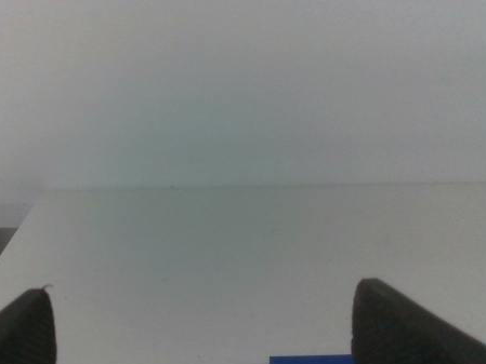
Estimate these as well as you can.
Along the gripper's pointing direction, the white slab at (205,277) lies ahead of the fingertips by 0.310 m.
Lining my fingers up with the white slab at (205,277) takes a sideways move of 0.014 m right.
